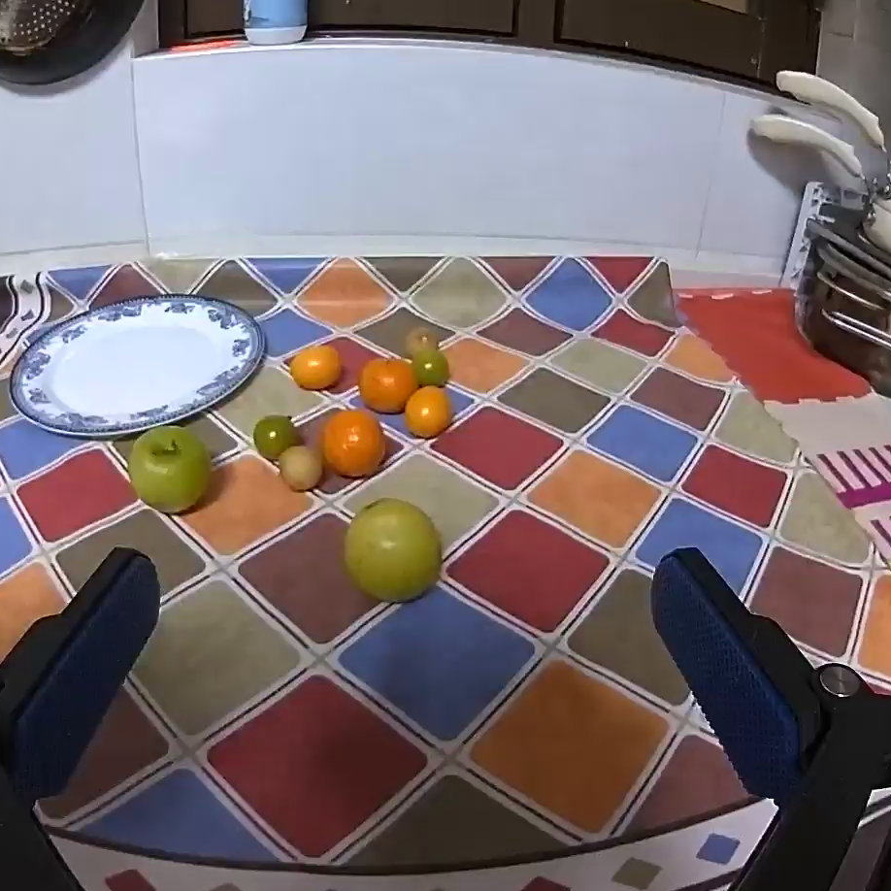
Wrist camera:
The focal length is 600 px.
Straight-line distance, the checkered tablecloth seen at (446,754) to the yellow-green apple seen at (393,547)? 10.0 cm.
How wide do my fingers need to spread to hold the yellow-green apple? 4.7 cm.
